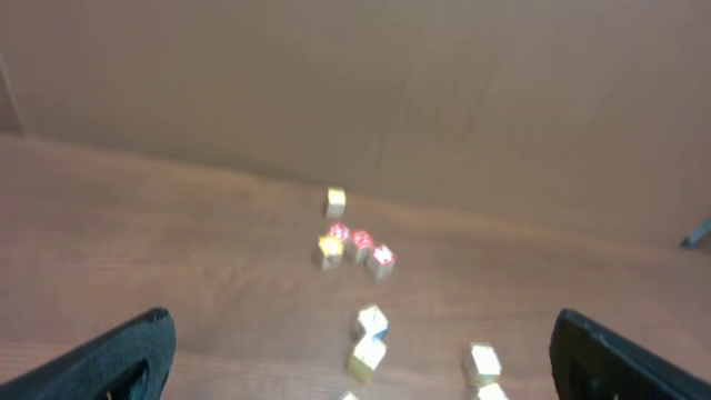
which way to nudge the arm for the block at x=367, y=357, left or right right
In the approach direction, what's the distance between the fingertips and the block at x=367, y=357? 21.5 cm
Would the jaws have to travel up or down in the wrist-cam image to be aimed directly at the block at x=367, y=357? down
